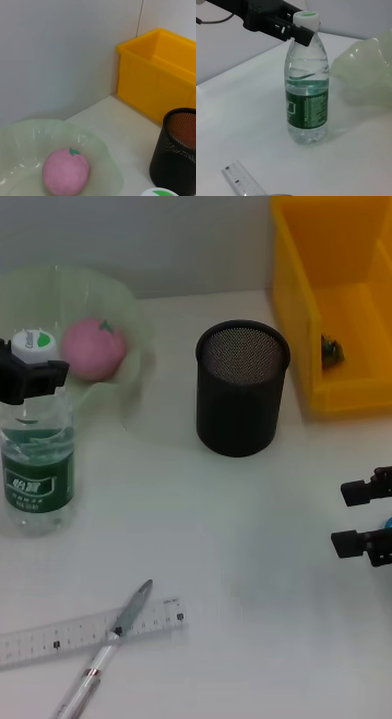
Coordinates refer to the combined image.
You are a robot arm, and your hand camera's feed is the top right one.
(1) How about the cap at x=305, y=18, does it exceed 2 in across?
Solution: no
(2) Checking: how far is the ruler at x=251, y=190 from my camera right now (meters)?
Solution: 0.384 m
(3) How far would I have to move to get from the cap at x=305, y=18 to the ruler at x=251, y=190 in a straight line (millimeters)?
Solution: 227 mm
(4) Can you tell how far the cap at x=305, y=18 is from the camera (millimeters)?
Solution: 336 mm
